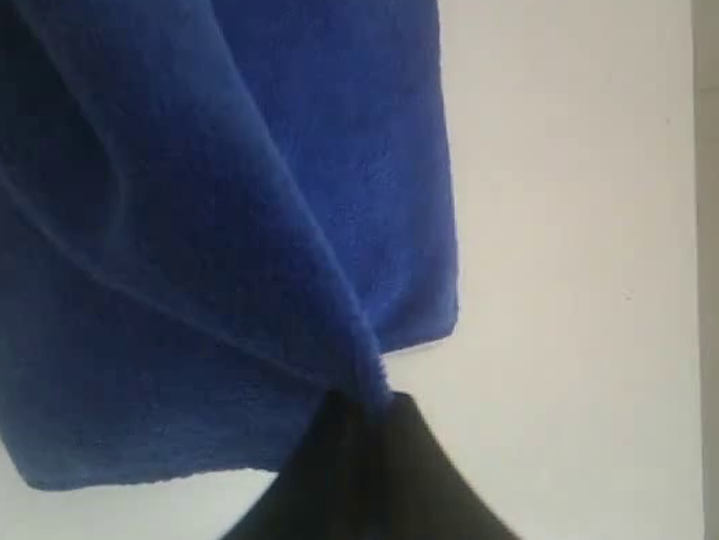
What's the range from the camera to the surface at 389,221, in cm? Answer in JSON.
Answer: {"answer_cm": 28.5}
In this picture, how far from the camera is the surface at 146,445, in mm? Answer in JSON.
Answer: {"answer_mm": 187}
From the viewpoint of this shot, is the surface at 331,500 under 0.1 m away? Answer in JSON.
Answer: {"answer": true}
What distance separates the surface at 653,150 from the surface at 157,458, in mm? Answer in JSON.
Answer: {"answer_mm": 386}
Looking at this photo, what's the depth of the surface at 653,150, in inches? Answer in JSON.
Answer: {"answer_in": 17.8}
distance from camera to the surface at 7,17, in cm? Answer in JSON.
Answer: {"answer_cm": 17.6}
